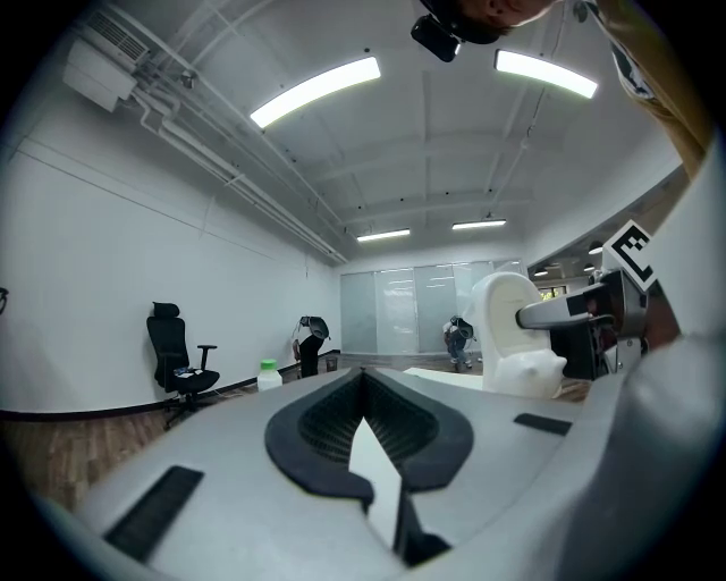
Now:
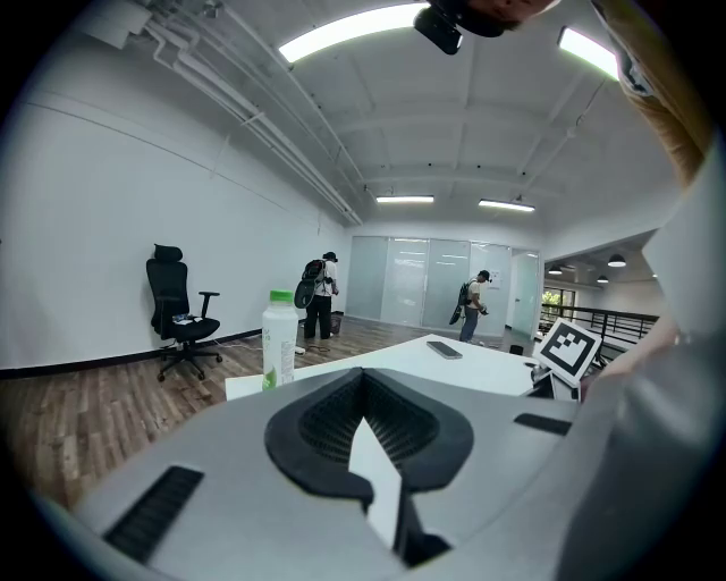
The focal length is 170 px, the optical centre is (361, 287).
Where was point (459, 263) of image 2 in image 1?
[447, 284]
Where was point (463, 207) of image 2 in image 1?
[439, 233]
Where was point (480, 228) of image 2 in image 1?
[459, 249]
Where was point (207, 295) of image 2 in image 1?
[205, 348]
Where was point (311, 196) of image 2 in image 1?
[296, 243]
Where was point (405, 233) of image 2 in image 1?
[389, 265]
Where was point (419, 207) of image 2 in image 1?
[398, 240]
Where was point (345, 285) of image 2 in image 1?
[339, 323]
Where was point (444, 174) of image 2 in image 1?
[416, 206]
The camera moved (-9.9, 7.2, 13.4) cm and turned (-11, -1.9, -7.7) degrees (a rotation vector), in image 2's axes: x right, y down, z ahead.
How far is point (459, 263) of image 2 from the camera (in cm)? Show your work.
Match in image 1: (447, 284)
Lens distortion: too large to triangulate
Estimated depth ≈ 406.9 cm
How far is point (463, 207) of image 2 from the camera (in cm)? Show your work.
Match in image 1: (439, 233)
Lens distortion: too large to triangulate
Estimated depth ≈ 398.9 cm
